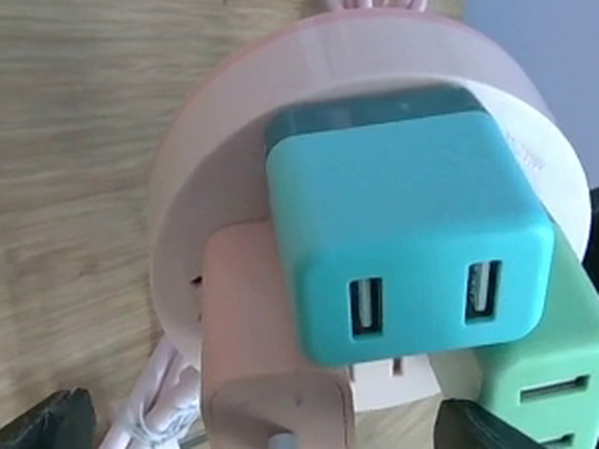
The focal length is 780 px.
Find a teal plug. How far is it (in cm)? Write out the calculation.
Position in the image: (410, 225)
Opposite edges: (279, 241), (540, 204)
Span in the image = √((540 - 279)² + (241 - 204)²) = 264 px
Physical span ≈ 4.0 cm
Distance from the camera = focal length × physical span / span in the image = 780 × 4.0 / 264 = 11.8 cm
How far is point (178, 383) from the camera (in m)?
0.23
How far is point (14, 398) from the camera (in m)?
0.26
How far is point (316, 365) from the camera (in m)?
0.13
